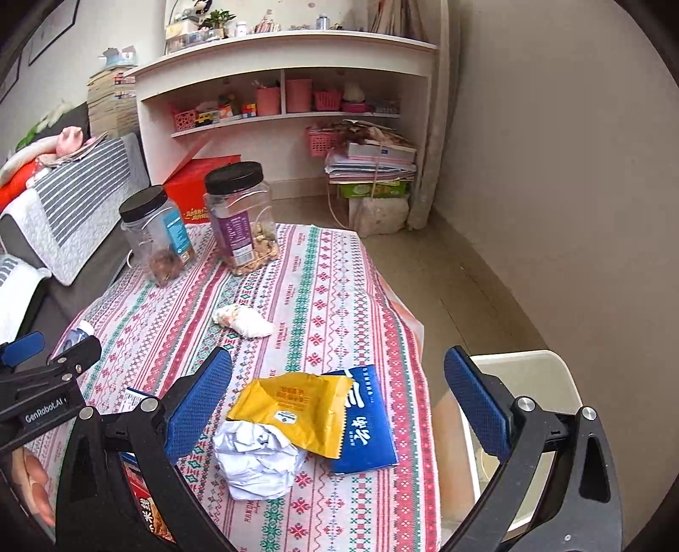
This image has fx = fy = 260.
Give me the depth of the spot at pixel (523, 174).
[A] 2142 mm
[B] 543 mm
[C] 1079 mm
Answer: B
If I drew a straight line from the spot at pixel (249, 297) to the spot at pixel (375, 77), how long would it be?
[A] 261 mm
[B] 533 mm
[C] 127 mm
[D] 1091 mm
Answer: D
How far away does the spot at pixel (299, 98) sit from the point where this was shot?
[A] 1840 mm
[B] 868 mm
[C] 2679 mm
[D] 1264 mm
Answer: B
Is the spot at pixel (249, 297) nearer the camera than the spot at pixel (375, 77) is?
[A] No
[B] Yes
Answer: B
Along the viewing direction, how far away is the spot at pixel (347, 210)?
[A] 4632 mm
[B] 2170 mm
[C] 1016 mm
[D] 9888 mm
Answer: C
